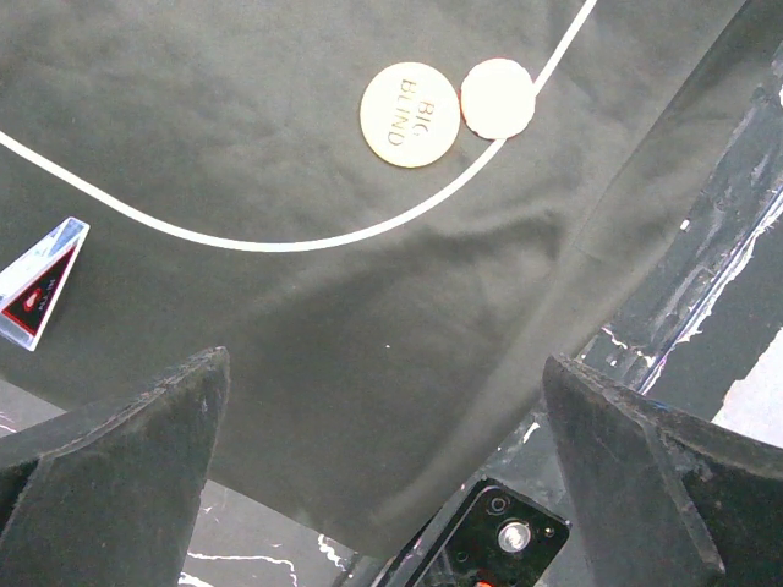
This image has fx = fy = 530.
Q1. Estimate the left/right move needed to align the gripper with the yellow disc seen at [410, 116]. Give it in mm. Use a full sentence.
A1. The left/right gap between the gripper fingers and the yellow disc seen at [410, 116] measures 12 mm right.

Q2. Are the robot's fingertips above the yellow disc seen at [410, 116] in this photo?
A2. No.

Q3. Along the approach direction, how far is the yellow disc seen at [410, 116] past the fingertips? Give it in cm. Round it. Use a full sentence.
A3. In the gripper's forward direction, the gap from the tips to the yellow disc seen at [410, 116] measures 16 cm.

